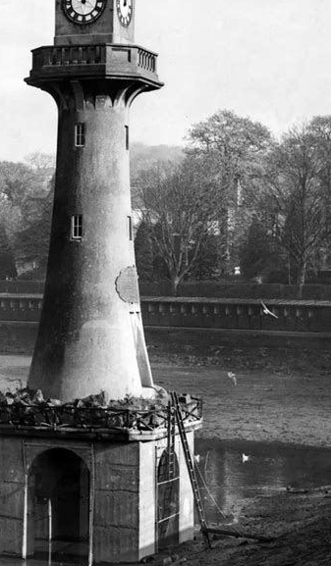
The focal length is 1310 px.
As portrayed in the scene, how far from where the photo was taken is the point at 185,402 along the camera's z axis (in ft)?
130

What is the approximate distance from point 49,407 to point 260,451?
83.6 feet

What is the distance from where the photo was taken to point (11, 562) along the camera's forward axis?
3731 centimetres

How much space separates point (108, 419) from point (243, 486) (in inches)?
617

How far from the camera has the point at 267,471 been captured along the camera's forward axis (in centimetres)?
5518

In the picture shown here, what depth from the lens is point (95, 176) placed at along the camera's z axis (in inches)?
1567

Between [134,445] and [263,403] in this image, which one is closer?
[134,445]

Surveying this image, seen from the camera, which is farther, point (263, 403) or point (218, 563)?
point (263, 403)

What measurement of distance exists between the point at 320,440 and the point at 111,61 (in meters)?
30.9

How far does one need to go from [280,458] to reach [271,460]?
80 cm

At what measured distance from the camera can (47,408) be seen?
3711 cm

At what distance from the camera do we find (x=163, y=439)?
38.1 metres

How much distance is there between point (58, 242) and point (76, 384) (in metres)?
4.40

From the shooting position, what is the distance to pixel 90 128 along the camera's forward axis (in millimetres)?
39692

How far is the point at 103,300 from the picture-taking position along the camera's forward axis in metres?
39.8

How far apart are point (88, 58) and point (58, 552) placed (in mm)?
14577

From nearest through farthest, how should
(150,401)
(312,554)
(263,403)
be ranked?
(312,554) → (150,401) → (263,403)

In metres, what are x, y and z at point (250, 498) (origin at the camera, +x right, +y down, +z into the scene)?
(3.12, 7.89, 48.10)

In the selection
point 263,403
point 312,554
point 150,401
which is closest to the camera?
point 312,554

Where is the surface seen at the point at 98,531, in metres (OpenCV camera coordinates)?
(-1.87, 6.97, 36.93)

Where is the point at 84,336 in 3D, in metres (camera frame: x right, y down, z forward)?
(-2.43, 1.63, 39.65)

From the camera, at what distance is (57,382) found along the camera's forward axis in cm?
3957
